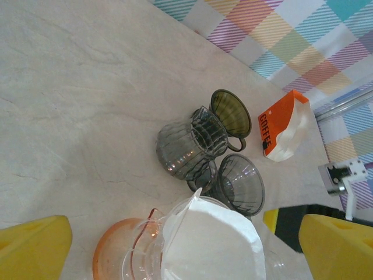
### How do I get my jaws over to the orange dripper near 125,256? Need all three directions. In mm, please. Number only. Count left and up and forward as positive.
(78, -203, 139)

